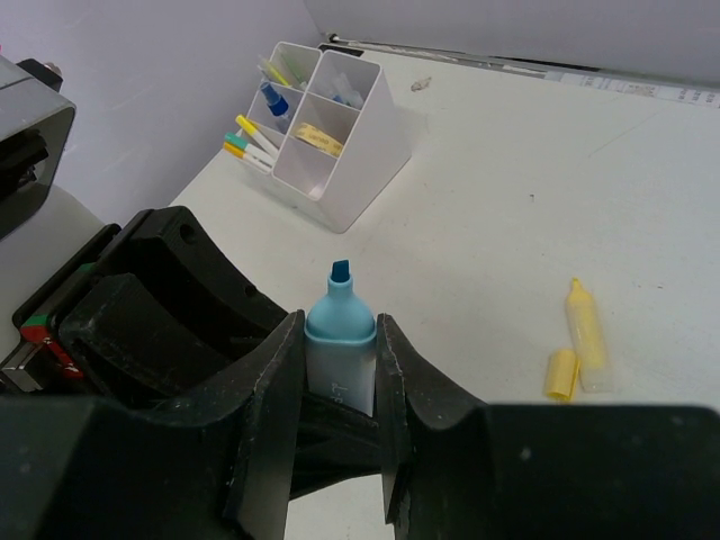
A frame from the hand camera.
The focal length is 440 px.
1. For this image, is the camera closer to point <676, 287> or not, when compared with point <63, 385>? Yes or no?
no
2. What's the distance from my viewpoint to point <588, 351>? (Unit: centimeters)
~36.0 centimetres
3. Would you say point <453, 191> lies more than 71 centimetres from where the camera is? Yes or no?
no
4. Is the gap between the camera and point <69, 376> smaller than 20 centimetres? Yes or no?
yes
5. How far away from the viewer does point <646, 223> sit? (Unit: centimeters)
~41.0 centimetres
6. Depth to point <624, 224>, please. (Unit: centimeters)
~41.7 centimetres
